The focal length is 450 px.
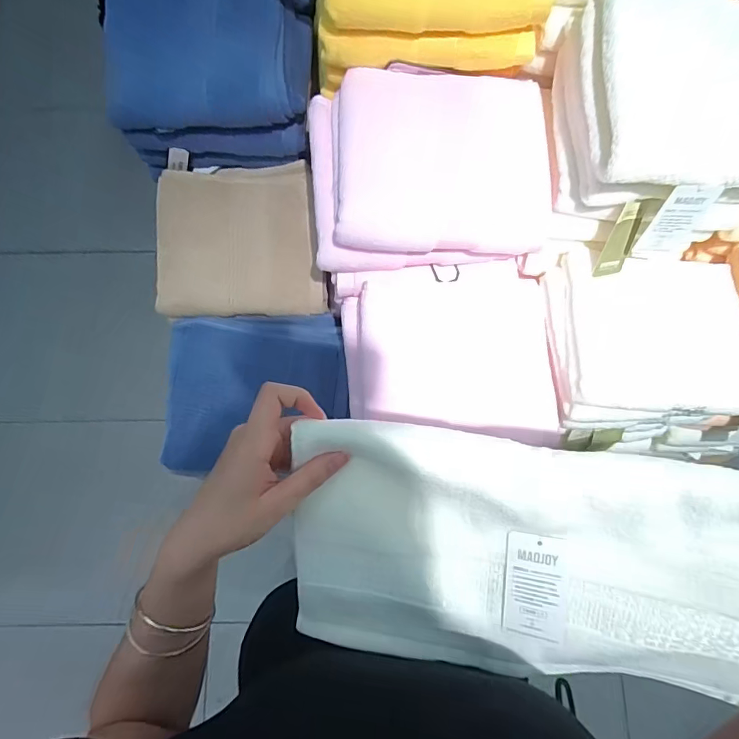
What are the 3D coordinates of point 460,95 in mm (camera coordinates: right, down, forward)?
(87, -261, 431)

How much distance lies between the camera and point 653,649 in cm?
29.2

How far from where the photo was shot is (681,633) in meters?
0.282

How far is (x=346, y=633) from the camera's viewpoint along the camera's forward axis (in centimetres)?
34.5

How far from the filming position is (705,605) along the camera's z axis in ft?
0.880

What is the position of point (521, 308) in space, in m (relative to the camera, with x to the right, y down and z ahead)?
(0.162, -0.064, 0.482)

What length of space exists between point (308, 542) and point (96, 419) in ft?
6.870

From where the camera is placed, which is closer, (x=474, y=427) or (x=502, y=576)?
(x=502, y=576)

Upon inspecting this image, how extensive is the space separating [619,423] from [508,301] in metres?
0.171

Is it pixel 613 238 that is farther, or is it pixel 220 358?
pixel 220 358

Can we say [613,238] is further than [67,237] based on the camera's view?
No

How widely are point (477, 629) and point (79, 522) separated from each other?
7.608ft

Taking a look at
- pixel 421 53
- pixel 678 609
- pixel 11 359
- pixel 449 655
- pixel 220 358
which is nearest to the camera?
pixel 678 609

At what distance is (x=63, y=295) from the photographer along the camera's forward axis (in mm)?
1918

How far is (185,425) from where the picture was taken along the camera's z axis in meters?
0.494

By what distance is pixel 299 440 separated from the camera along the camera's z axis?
0.302 m

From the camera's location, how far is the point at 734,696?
0.976 ft

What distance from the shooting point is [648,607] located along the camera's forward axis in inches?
11.16

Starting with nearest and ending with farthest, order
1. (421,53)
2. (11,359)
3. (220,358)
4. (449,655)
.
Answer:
1. (449,655)
2. (421,53)
3. (220,358)
4. (11,359)

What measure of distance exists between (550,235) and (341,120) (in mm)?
228

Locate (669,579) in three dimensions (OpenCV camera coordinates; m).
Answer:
(0.180, 0.127, 0.273)

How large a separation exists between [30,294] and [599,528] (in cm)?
219.3

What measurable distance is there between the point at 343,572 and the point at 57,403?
81.79 inches
